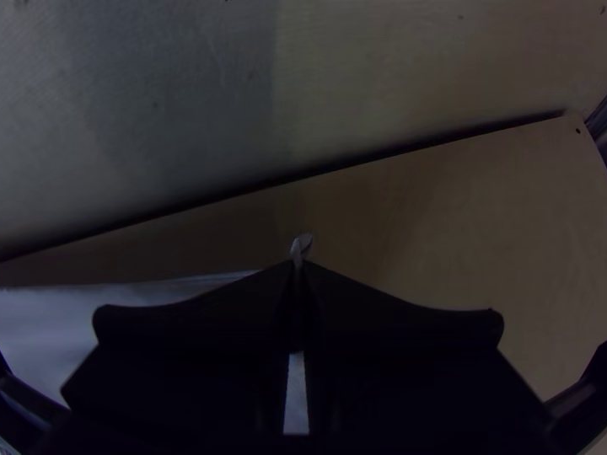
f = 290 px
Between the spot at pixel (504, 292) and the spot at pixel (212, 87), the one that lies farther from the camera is the spot at pixel (504, 292).
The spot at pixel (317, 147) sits 19cm from the camera.
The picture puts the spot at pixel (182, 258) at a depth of 20cm.
